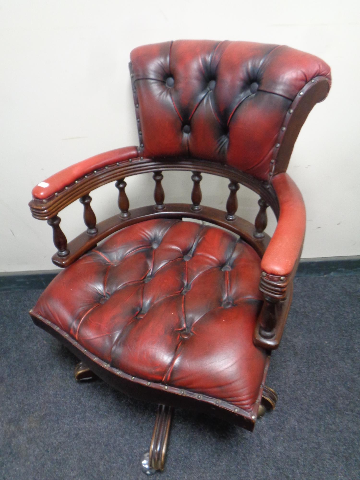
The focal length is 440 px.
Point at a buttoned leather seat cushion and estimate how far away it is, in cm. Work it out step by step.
Location: (167, 307)
Edge pixels: (61, 272), (265, 353)
Apparent size = √((265 − 61)² + (353 − 272)²) = 219 px
Physical size ≈ 48.6 cm
Distance = focal length × physical size ÷ apparent size = 440 × 48.6 ÷ 219 = 97.6 cm
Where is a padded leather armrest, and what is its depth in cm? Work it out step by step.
Location: (81, 170)
Edge pixels: (31, 192), (135, 146)
Apparent size = √((135 − 31)² + (192 − 146)²) = 114 px
Physical size ≈ 25.9 cm
Distance = focal length × physical size ÷ apparent size = 440 × 25.9 ÷ 114 = 100.0 cm
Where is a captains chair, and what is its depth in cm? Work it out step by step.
Location: (173, 265)
Edge pixels: (143, 467), (234, 43)
Apparent size = √((234 − 143)² + (467 − 43)²) = 434 px
Physical size ≈ 96.8 cm
Distance = focal length × physical size ÷ apparent size = 440 × 96.8 ÷ 434 = 98.1 cm
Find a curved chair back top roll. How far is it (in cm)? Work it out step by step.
Location: (221, 100)
Edge pixels: (135, 100), (327, 93)
Apparent size = √((327 − 135)² + (100 − 93)²) = 192 px
Physical size ≈ 43.1 cm
Distance = focal length × physical size ÷ apparent size = 440 × 43.1 ÷ 192 = 98.8 cm
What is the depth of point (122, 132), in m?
1.224
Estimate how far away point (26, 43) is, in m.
1.089
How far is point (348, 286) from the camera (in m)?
1.520
